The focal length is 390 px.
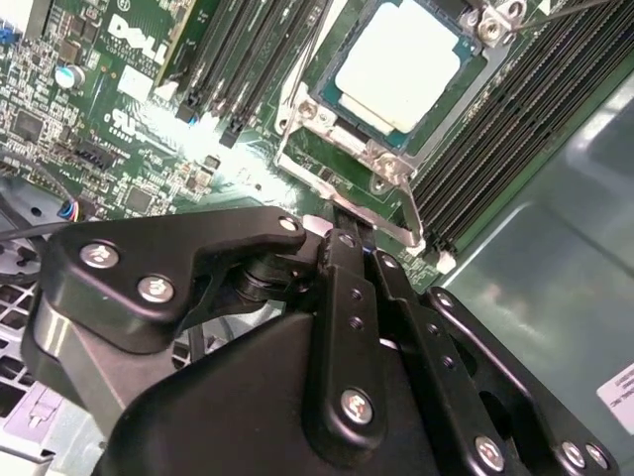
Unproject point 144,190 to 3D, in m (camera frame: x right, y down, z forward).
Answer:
(-0.089, -0.023, 0.203)

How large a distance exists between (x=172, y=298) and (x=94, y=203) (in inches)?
6.54

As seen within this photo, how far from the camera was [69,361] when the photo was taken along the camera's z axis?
0.225 feet

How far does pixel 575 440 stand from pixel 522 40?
16.1cm

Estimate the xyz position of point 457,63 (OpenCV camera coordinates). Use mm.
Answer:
(62, -75, 169)

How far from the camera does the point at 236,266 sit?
0.353ft

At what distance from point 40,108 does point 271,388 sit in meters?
0.189

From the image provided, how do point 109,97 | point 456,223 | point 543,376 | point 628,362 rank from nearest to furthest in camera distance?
1. point 628,362
2. point 543,376
3. point 109,97
4. point 456,223

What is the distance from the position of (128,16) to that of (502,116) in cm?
17.4

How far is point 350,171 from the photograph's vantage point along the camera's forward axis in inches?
7.83

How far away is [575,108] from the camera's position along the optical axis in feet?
0.605

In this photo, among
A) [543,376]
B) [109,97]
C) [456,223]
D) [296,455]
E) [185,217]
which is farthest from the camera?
[456,223]

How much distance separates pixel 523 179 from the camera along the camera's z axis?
20.1 centimetres

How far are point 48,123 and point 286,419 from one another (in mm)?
193

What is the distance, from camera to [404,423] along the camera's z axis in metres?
0.073

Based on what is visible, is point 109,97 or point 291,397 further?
point 109,97

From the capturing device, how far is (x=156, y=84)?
14.8 cm

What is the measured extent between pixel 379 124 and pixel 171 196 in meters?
0.112

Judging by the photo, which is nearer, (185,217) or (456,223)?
(185,217)

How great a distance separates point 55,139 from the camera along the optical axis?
0.190 m

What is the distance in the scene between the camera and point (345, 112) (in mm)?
179

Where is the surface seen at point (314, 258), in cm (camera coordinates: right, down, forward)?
(0.0, 0.7, 12.0)

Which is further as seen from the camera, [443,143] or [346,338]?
[443,143]
